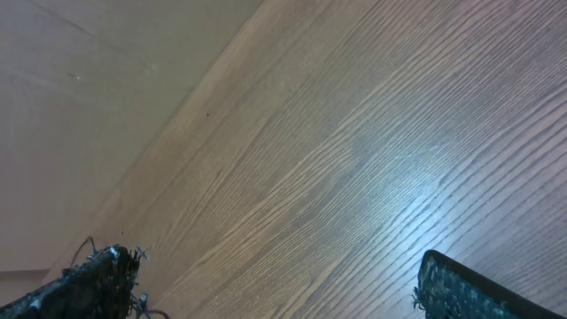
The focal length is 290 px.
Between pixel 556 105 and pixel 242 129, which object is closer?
pixel 556 105

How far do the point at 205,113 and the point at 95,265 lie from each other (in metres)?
0.626

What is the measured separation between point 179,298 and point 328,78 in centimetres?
52.3

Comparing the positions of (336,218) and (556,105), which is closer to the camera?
(556,105)

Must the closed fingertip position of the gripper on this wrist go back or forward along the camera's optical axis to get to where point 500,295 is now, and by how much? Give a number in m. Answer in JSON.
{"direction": "back", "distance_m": 0.032}

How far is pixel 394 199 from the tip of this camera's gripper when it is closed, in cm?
34.0

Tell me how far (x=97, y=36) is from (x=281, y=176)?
0.450m

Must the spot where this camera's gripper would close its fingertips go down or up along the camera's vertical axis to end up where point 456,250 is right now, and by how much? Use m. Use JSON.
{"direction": "down", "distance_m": 0.076}

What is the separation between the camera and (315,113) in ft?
1.644

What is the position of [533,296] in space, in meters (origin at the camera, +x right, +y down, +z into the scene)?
(0.262, 0.144, 0.296)

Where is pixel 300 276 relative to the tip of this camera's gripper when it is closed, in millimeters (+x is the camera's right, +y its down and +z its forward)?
(31, 149, 352)

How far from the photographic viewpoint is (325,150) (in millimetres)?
473

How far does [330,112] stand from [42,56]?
1.799 ft

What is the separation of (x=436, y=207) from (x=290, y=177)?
0.229 meters

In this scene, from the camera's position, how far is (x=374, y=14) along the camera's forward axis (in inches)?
18.92

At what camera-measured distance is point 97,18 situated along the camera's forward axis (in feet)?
1.754

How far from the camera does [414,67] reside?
422mm

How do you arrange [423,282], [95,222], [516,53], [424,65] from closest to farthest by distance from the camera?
[423,282], [516,53], [424,65], [95,222]

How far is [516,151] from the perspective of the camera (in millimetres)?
331

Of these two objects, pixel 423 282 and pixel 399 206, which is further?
pixel 399 206

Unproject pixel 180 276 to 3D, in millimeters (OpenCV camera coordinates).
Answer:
(-211, 247, 599)

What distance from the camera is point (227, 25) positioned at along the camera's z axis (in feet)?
2.153

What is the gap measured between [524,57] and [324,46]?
0.957 feet

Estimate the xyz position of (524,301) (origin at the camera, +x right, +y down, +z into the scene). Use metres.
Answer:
(0.053, 0.031, 0.062)

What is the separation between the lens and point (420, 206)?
375 millimetres

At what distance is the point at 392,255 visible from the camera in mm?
380

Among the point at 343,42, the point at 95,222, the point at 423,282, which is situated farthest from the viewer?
the point at 95,222
